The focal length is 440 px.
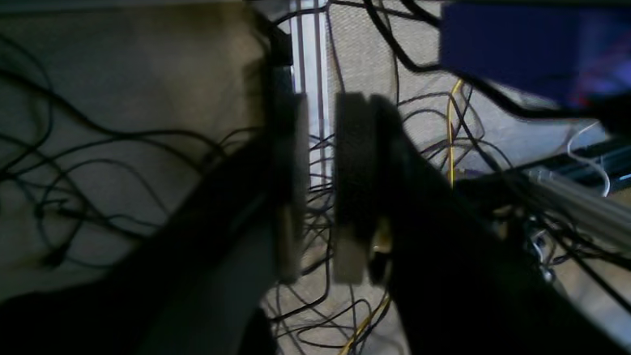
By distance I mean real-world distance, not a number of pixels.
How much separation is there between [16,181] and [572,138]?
1112mm

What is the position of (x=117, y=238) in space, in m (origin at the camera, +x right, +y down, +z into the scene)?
(-0.332, 0.102, 0.755)

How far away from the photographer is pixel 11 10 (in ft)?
1.819

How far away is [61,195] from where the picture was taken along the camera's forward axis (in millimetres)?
708

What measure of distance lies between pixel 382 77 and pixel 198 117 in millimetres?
348

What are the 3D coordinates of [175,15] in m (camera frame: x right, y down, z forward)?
(-0.211, -0.244, 0.658)

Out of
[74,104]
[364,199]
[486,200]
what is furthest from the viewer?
[486,200]

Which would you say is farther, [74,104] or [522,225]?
[522,225]

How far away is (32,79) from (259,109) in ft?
1.092

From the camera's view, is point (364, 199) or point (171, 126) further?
point (171, 126)

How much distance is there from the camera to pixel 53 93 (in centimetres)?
65.4

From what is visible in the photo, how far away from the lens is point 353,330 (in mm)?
992

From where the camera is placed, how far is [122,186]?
72.7cm

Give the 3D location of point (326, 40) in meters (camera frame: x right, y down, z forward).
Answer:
(0.020, -0.234, 0.744)

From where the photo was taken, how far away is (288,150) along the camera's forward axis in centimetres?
9.4

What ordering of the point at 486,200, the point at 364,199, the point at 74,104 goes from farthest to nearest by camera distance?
the point at 486,200 > the point at 74,104 > the point at 364,199

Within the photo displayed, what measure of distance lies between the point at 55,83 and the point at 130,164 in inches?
6.22

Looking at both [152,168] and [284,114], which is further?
[152,168]

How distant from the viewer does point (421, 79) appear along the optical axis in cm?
85.2

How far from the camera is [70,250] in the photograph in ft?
2.429

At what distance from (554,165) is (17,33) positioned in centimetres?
108.3

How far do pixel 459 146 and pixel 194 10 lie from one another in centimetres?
59.3

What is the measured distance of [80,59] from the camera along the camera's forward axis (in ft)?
2.125
